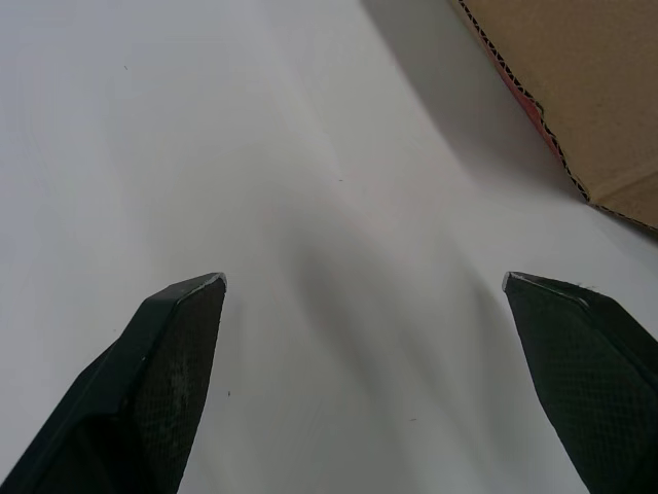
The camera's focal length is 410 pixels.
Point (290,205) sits 5 inches from the camera.
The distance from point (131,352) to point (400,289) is 3 inches.
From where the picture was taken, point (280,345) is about 5 inches away.
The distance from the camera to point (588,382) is 3 inches.
